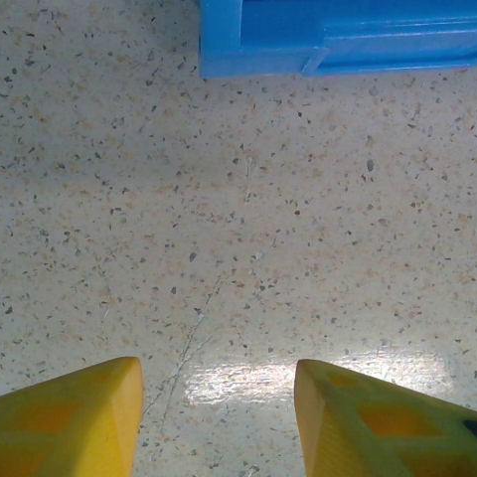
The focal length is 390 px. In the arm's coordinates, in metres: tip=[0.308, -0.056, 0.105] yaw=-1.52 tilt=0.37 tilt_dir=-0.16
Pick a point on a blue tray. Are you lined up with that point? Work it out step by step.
Blue tray: at (250, 37)
Spot straight below the gripper: (203, 288)
Offset right in the image ~ 0.014 m
Offset up in the image ~ 0.093 m
Image right, in the arm's axes = (cos(yaw), sin(yaw)) = (cos(-1.52), sin(-1.52)) = (0.051, -0.999)
Image up, in the arm's axes = (-sin(yaw), cos(yaw)) = (0.999, 0.051)
Move = offset right * image right + offset up * image up = 0.014 * (0.051, -0.999) + 0.093 * (0.999, 0.051) = (0.094, -0.009) m
New position = tip + move = (0.308, -0.056) + (0.094, -0.009) = (0.402, -0.065) m
Length of the move = sqrt(0.094**2 + (-0.009)**2) = 0.094 m
Lined up (within 0.02 m)? 0.094 >= 0.02, so no
